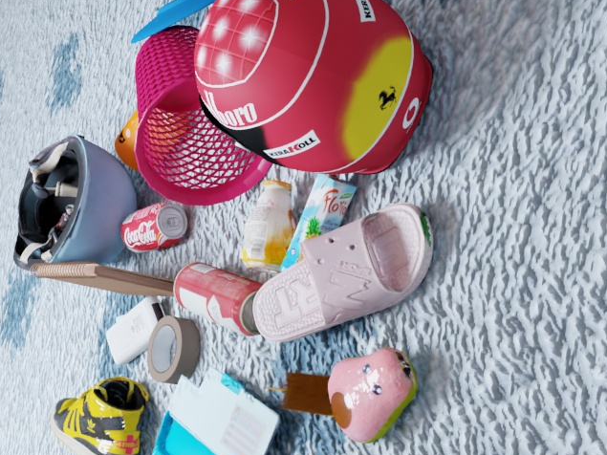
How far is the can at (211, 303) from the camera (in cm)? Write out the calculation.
Edge pixels: (173, 294), (251, 322)
Physical span across the line of sight ≈ 10.4 cm
Span in pixels = √((251 − 173)² + (322 − 294)²) = 83 px
Focal length ≈ 880 px
Distance = focal length × physical span ÷ span in pixels = 880 × 10.4 ÷ 83 = 110.3 cm
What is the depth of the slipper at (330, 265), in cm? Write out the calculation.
Edge pixels: (252, 315), (431, 239)
Physical span across the line of sight ≈ 20.3 cm
Span in pixels = √((431 − 252)² + (315 − 239)²) = 194 px
Distance = focal length × physical span ÷ span in pixels = 880 × 20.3 ÷ 194 = 92.1 cm
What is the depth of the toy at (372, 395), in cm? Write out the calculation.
Edge pixels: (372, 352), (372, 442)
Physical span across the line of sight ≈ 8.9 cm
Span in pixels = 442 − 352 = 90 px
Distance = focal length × physical span ÷ span in pixels = 880 × 8.9 ÷ 90 = 87.0 cm
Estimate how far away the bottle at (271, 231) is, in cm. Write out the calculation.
Edge pixels: (287, 182), (252, 269)
Physical span across the line of sight ≈ 11.2 cm
Span in pixels = √((287 − 252)² + (269 − 182)²) = 94 px
Distance = focal length × physical span ÷ span in pixels = 880 × 11.2 ÷ 94 = 104.9 cm
